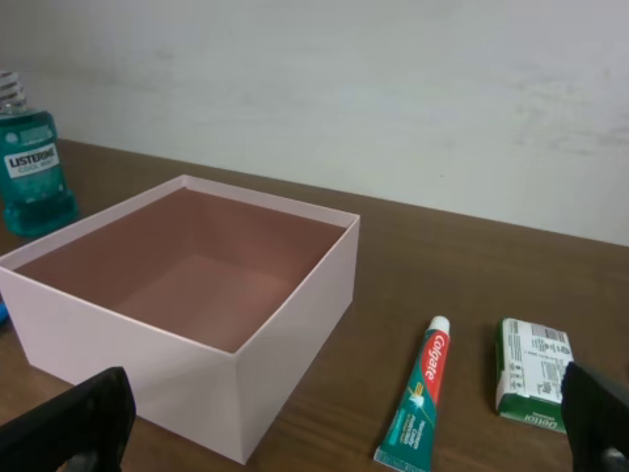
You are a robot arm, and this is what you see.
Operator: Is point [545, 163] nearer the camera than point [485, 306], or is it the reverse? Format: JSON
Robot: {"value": "point [485, 306]"}
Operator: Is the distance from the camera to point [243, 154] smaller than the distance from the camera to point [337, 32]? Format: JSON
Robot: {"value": false}
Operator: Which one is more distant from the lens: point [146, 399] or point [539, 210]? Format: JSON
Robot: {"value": "point [539, 210]"}
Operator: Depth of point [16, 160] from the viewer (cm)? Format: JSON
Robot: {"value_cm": 46.9}
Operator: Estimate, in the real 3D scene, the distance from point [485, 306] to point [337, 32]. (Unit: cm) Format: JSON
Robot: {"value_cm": 39.9}
